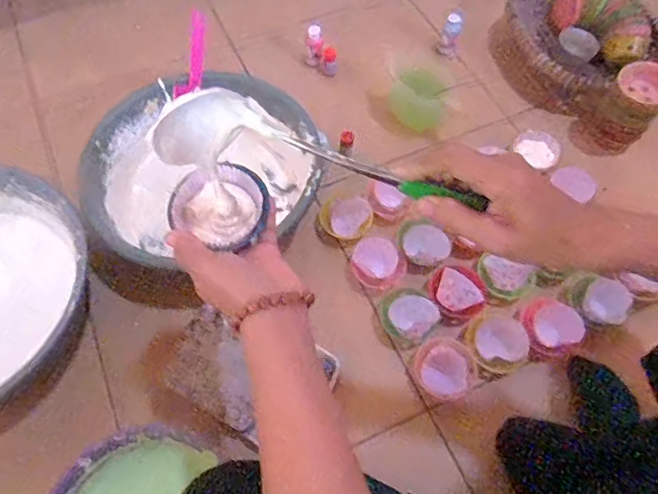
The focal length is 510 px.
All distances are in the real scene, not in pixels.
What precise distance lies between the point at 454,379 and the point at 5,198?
2.377ft

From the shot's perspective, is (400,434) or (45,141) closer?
(400,434)

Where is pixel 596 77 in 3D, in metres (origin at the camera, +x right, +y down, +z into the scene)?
(0.486, -0.308, 0.958)

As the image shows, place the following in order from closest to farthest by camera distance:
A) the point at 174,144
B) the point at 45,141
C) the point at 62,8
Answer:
the point at 174,144
the point at 45,141
the point at 62,8

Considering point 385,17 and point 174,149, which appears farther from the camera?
point 385,17

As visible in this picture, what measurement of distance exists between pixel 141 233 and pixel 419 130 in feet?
1.68

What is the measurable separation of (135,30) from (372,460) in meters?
1.01

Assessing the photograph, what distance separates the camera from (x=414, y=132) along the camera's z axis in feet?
3.07

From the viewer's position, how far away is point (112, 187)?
0.80m

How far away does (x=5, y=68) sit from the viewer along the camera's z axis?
1029 mm

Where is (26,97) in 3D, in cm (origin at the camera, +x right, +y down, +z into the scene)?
(-61.3, -30.2, 101.5)

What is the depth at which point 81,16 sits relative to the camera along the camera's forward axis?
3.692 feet

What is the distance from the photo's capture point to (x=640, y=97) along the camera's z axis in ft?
2.86

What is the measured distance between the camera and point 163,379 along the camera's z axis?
67.8 centimetres

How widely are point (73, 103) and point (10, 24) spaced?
9.21 inches

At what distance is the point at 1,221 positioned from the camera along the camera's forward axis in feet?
2.54

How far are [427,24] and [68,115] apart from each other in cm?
76.7

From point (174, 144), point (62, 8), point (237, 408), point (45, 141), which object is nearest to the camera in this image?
point (174, 144)

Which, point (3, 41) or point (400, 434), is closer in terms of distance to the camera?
point (400, 434)

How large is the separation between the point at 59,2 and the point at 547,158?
1.09 m

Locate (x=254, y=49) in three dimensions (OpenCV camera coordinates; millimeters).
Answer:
(-152, -400, 1038)

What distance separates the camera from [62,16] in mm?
1110

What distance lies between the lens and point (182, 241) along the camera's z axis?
389 millimetres
